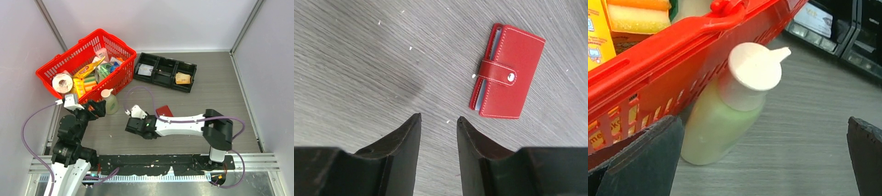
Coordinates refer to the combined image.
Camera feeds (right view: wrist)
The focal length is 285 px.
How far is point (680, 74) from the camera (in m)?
0.227
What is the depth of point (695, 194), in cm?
33.6
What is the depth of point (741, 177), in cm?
36.9
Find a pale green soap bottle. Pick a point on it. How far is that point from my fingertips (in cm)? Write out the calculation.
Where the fingertips would meet: pixel (764, 123), depth: about 14.9 cm
Pale green soap bottle: pixel (727, 109), depth: about 25.5 cm
Ahead = object depth - fingertip depth = 25.5 - 14.9 = 10.6 cm
Right of the fingertips: about -3.5 cm
Down from the fingertips: about 0.1 cm
Straight-line distance = sqrt(ahead^2 + right^2 + down^2) = sqrt(10.6^2 + (-3.5)^2 + 0.1^2) = 11.2 cm
